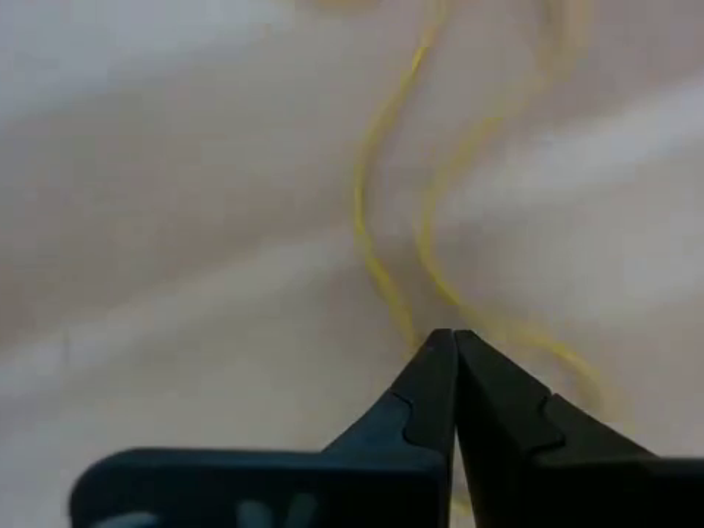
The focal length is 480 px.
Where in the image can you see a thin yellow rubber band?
(426,238)

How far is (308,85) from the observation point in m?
0.108

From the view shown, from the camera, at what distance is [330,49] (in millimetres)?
108

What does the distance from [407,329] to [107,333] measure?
0.066m

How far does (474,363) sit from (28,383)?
0.317ft

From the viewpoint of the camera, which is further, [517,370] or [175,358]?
[175,358]

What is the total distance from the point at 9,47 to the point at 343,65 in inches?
2.84

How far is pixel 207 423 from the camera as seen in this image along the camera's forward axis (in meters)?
0.109

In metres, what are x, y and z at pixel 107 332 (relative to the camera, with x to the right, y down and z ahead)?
(-0.054, 0.015, 0.109)

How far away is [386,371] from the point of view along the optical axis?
108mm

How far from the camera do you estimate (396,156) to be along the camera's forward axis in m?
0.107

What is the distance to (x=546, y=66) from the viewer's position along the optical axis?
0.106m

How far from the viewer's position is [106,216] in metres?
0.109

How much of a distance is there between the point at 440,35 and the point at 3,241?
10.7 centimetres

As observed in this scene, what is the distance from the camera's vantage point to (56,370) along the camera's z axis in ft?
0.359

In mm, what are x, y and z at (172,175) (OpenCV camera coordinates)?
(-39, -20, 109)

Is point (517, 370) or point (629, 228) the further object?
point (629, 228)
